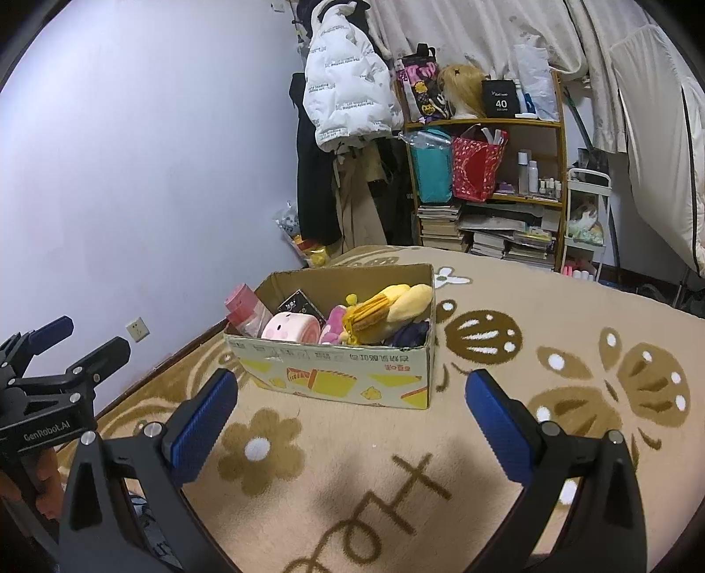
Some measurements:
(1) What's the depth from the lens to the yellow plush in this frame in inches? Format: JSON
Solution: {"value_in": 10.3}
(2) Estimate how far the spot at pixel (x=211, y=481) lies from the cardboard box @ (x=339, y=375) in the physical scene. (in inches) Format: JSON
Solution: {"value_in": 8.3}
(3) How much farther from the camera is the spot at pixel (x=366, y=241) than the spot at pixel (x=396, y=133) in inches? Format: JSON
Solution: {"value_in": 12.5}
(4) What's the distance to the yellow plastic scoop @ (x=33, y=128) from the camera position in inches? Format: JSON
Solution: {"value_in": null}
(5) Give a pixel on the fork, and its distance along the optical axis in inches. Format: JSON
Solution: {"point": null, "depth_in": null}
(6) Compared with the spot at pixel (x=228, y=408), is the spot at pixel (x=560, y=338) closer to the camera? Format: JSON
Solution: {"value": false}
